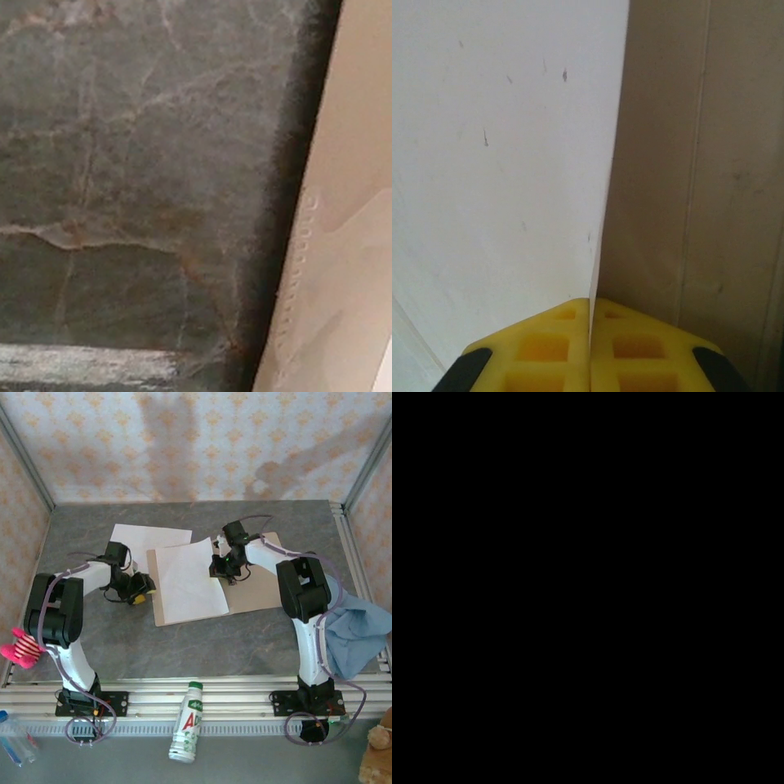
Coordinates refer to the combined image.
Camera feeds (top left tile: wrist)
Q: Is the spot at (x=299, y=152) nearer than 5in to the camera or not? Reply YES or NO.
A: YES.
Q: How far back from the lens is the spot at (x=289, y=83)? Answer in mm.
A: Approximately 82mm.
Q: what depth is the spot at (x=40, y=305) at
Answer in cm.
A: Approximately 7.6cm.
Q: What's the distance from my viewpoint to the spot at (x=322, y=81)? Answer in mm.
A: Approximately 85mm.
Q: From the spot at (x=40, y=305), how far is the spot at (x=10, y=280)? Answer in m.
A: Approximately 0.005m.
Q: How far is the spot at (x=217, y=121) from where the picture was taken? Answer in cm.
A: Approximately 7.9cm.
